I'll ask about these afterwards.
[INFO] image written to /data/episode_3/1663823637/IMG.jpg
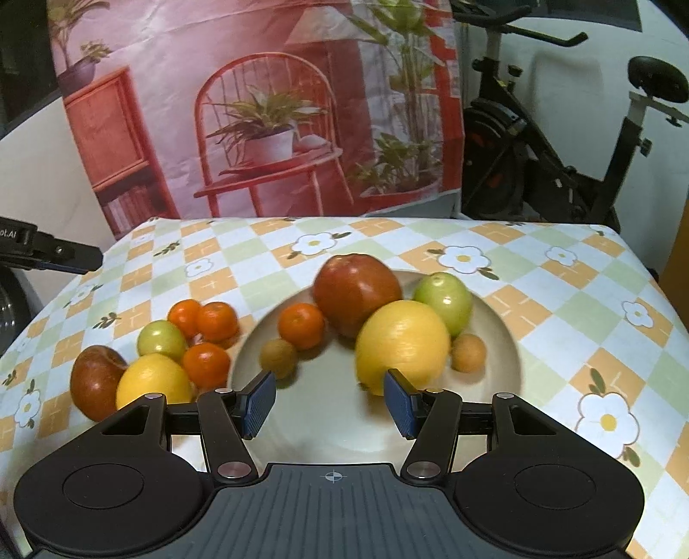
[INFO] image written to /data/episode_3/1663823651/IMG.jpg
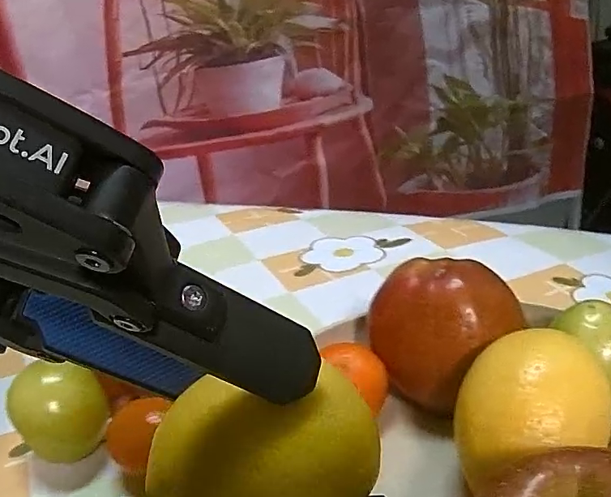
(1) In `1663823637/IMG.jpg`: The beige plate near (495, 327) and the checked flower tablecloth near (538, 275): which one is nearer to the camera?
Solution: The beige plate
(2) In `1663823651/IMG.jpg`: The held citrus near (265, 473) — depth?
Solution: 12.1 cm
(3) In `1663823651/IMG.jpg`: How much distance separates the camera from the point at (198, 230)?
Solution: 48.2 cm
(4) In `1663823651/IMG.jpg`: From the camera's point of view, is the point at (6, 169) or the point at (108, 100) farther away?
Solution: The point at (108, 100)
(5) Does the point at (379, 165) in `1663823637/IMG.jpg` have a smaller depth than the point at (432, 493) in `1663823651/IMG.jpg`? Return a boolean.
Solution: False
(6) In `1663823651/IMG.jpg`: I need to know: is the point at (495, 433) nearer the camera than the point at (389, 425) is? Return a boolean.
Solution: True
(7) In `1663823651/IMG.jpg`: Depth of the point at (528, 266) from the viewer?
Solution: 37.0 cm
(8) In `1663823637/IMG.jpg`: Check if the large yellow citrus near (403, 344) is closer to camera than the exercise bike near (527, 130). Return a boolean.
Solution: True
